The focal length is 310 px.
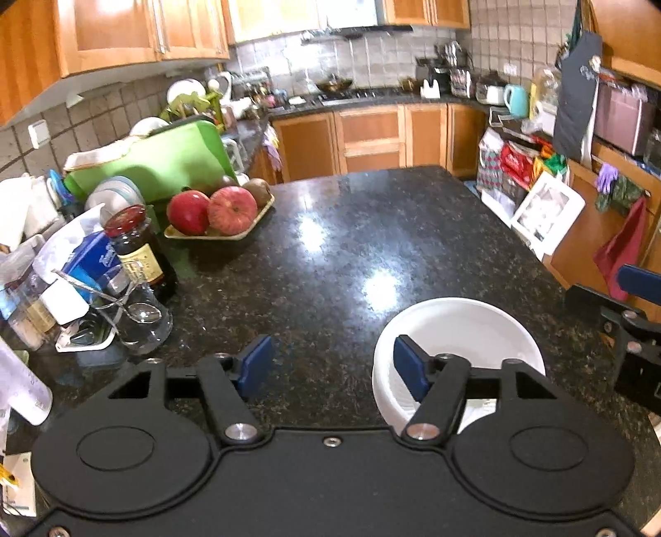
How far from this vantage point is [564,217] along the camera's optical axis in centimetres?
118.7

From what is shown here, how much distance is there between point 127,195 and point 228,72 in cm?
260.4

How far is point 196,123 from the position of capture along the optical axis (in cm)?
49.2

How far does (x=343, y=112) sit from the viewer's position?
2.228 meters

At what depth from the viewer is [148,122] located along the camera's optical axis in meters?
0.998

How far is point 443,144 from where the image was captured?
2.477 m

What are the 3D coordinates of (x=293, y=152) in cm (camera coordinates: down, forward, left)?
(-96.1, 238.8, 32.7)

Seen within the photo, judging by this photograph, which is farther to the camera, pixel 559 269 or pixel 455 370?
pixel 559 269

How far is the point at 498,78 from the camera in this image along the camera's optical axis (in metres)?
1.765

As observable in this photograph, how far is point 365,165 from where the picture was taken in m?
2.543

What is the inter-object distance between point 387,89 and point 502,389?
3046mm

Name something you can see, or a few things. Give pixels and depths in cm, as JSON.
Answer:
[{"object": "spoon", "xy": [136, 318], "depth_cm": 31.6}, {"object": "dark jar", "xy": [136, 247], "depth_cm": 33.3}, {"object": "white plate", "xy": [462, 330], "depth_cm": 23.9}, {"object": "green cutting board", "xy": [165, 165], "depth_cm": 55.2}, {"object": "black granite counter", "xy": [351, 247], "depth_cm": 43.3}]

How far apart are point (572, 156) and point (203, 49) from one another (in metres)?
2.096

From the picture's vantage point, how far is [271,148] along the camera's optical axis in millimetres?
1797

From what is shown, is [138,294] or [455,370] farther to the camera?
[138,294]

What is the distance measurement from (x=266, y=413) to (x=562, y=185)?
1607 mm

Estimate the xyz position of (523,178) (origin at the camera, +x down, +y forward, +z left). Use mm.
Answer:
(-608, 1709, -1263)
